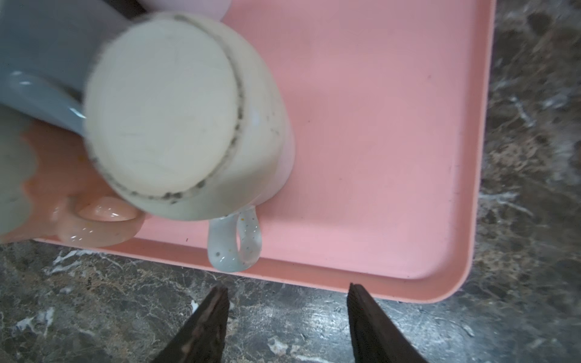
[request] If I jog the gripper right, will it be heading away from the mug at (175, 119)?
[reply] yes
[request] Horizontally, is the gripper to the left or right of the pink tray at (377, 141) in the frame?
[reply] left
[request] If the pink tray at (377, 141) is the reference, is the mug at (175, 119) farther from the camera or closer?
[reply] closer
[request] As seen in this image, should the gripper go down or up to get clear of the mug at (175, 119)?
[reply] down
